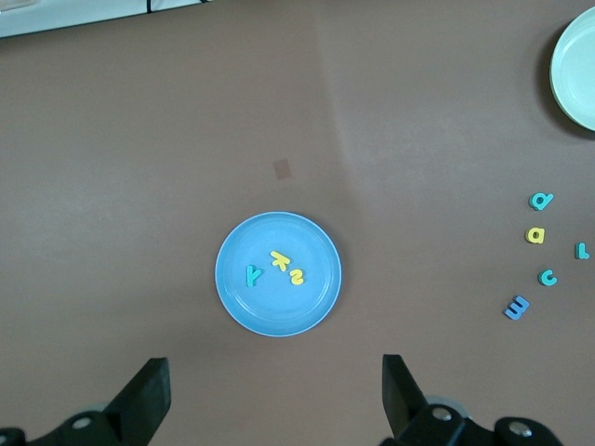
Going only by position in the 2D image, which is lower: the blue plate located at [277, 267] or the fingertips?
In the 2D image, the fingertips appear lower than the blue plate located at [277, 267].
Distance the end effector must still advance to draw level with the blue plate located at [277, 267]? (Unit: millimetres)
415 millimetres in the pointing direction.
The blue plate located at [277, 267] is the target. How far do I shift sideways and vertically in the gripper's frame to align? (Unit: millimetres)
It's 27 millimetres to the left and 39 millimetres down.
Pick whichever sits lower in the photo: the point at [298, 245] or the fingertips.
The fingertips are lower in the photo.
